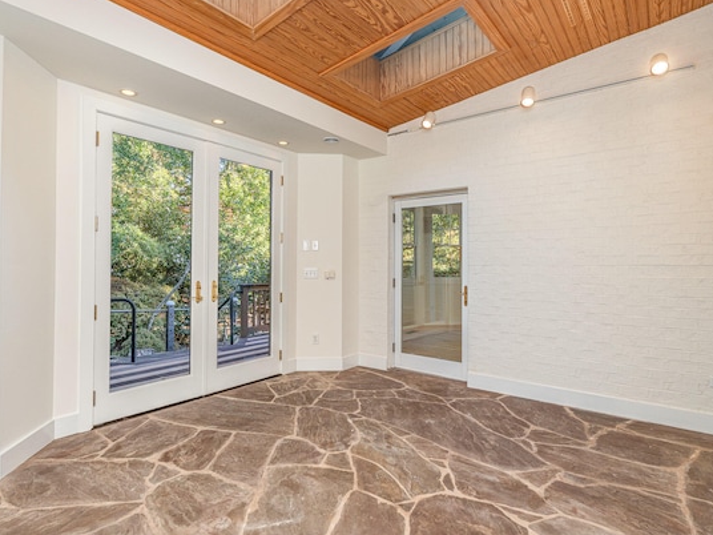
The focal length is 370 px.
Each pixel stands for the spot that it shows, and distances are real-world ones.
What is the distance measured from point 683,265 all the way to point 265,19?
12.5 ft

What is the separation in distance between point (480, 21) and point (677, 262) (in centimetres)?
252

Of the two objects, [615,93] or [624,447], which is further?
[615,93]

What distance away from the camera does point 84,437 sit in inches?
109

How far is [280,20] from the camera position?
266 cm

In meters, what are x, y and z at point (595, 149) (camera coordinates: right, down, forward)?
(2.17, -1.08, 3.52)

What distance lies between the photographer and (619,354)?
135 inches

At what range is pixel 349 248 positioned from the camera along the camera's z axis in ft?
16.0

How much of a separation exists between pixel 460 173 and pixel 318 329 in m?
2.51

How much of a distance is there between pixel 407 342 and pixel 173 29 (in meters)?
4.03

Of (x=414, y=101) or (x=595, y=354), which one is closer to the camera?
(x=595, y=354)

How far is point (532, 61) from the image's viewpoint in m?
3.64

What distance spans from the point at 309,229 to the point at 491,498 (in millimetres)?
3381

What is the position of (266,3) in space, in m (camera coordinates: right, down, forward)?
(-0.66, -1.92, 2.68)

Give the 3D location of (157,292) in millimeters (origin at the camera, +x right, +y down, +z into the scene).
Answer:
(-1843, 228, 3355)

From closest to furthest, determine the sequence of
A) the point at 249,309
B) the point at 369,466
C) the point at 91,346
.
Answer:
the point at 369,466 → the point at 91,346 → the point at 249,309

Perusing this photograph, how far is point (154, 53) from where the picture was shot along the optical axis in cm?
252

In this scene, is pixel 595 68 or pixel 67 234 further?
pixel 595 68

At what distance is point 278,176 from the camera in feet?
14.5

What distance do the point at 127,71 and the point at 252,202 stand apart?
1.75 m

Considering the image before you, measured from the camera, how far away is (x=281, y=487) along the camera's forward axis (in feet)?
7.23

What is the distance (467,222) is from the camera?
4332 mm

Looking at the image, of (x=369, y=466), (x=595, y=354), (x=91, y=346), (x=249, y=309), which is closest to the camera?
(x=369, y=466)
